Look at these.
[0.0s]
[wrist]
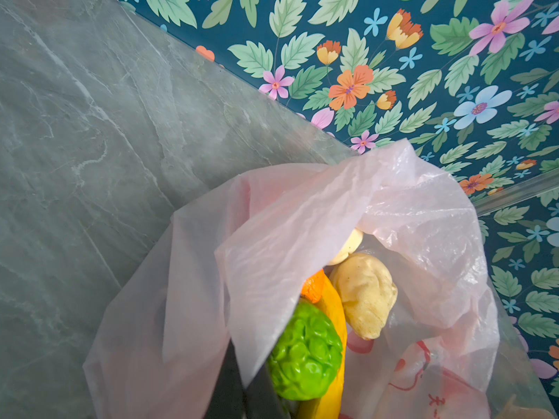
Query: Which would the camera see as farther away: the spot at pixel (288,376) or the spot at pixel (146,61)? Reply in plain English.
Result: In this photo, of the spot at pixel (288,376) and the spot at pixel (146,61), the more distant one is the spot at pixel (146,61).
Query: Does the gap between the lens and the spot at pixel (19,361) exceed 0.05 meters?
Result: Yep
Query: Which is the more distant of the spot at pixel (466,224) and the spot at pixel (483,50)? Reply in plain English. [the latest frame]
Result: Between the spot at pixel (466,224) and the spot at pixel (483,50), the greater distance from the camera belongs to the spot at pixel (483,50).
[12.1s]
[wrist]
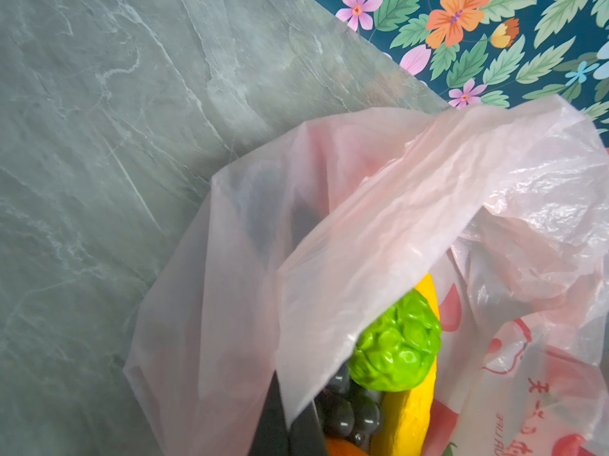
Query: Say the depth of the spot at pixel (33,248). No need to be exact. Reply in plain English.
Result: Measured from the camera, the spot at pixel (33,248) is 0.12 meters away.
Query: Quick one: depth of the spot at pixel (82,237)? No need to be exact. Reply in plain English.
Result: The distance between the camera and the spot at pixel (82,237) comes out to 0.13 meters.
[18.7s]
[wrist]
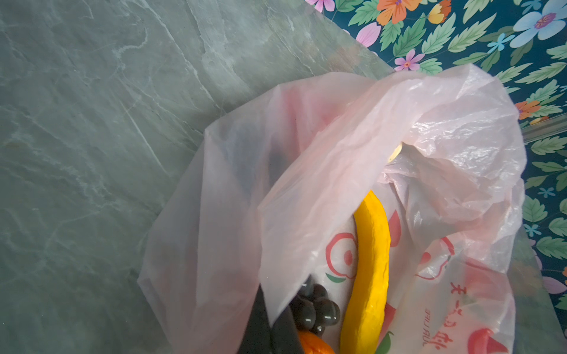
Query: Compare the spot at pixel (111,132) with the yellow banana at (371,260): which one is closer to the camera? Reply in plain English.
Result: Depth-wise, of the spot at pixel (111,132) and the yellow banana at (371,260), the nearer is the spot at pixel (111,132).
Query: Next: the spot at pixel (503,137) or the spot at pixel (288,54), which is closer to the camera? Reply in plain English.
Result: Of the spot at pixel (503,137) and the spot at pixel (288,54), the camera is closer to the spot at pixel (503,137).
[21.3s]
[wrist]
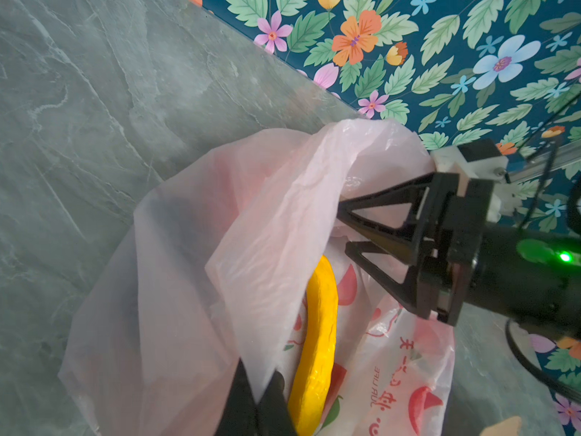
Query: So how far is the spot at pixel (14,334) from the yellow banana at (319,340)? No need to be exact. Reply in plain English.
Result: A string stretched from the spot at pixel (14,334) to the yellow banana at (319,340) would measure 0.23 meters.
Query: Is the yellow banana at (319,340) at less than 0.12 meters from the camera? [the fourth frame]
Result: Nope
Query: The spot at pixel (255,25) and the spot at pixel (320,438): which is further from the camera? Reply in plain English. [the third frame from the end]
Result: Out of the spot at pixel (255,25) and the spot at pixel (320,438), the one further from the camera is the spot at pixel (255,25).
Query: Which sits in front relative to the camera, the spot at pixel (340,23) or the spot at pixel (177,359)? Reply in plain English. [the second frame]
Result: Of the spot at pixel (340,23) and the spot at pixel (177,359), the camera is closer to the spot at pixel (177,359).
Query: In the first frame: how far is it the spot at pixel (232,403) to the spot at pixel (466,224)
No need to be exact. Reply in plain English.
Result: A string stretched from the spot at pixel (232,403) to the spot at pixel (466,224) would measure 0.24 meters.
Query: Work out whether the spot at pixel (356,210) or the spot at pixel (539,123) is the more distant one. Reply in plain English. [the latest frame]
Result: Of the spot at pixel (356,210) and the spot at pixel (539,123), the one sitting further away is the spot at pixel (539,123).
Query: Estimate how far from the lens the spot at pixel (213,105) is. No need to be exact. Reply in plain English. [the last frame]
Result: The spot at pixel (213,105) sits 0.28 meters from the camera.
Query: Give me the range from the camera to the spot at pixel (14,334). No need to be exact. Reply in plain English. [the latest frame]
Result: From the look of it, the spot at pixel (14,334) is 0.13 meters from the camera.
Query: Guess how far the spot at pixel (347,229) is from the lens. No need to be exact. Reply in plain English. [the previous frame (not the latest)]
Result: The range from the camera to the spot at pixel (347,229) is 0.23 meters.
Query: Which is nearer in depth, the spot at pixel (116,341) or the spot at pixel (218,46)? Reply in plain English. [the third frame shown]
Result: For the spot at pixel (116,341) versus the spot at pixel (218,46), closer to the camera is the spot at pixel (116,341).
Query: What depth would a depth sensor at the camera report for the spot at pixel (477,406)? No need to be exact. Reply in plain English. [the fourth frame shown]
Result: The estimated depth of the spot at pixel (477,406) from the camera is 0.39 meters.
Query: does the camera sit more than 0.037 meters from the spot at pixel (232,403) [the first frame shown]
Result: Yep
